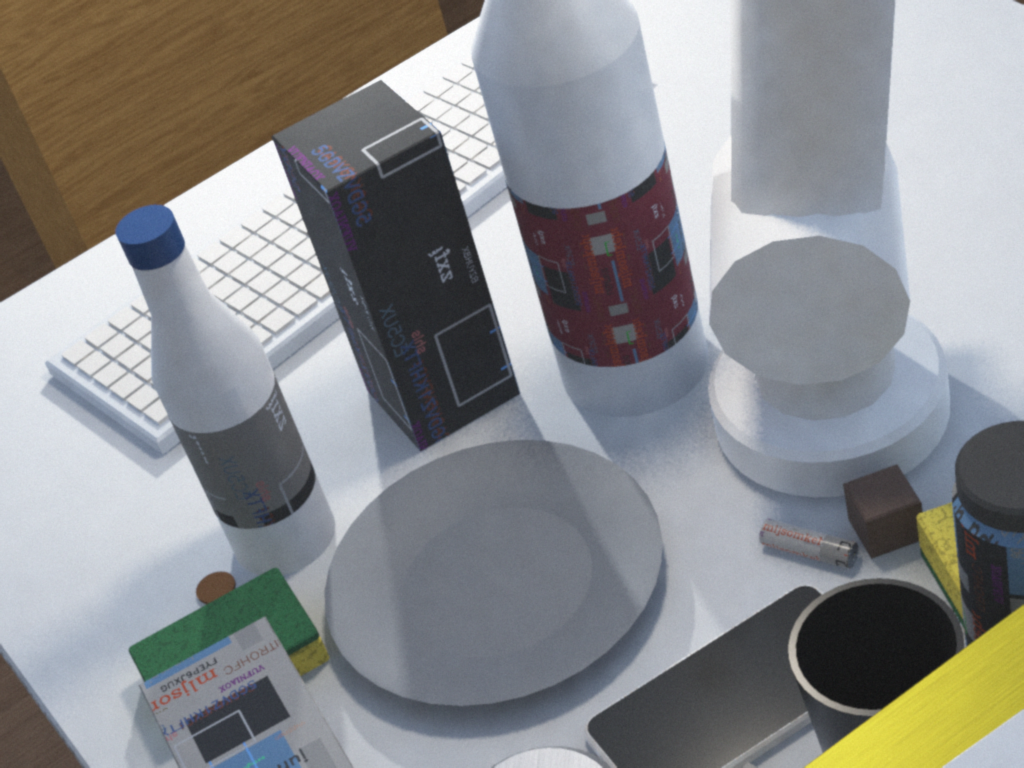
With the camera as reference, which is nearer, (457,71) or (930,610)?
(930,610)

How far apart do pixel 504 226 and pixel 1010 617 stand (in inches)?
22.09

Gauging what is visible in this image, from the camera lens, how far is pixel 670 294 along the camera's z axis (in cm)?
105.4

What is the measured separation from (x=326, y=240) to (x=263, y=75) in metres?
1.561

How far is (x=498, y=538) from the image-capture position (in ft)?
3.436

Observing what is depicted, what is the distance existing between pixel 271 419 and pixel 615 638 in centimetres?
21.4

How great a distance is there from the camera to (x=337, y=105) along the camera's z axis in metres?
1.042

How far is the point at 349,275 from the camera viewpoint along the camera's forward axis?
1040 millimetres

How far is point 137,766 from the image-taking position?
993 millimetres

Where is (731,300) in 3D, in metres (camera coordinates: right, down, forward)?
(0.108, -0.041, 0.941)

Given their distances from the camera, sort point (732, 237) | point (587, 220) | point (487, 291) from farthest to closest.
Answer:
point (487, 291), point (587, 220), point (732, 237)

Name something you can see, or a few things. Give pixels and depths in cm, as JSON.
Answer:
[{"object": "battery", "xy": [808, 543], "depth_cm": 98.4}, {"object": "bottle", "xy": [226, 405], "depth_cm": 98.3}]

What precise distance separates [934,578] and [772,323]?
15.4cm

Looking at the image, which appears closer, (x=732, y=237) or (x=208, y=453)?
(x=732, y=237)

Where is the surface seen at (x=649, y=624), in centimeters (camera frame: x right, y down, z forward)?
(7.1, 12.4, 98.6)

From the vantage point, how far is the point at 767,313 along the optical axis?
0.945m

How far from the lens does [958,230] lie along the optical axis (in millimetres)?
1152

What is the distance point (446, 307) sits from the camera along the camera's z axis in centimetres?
106.8
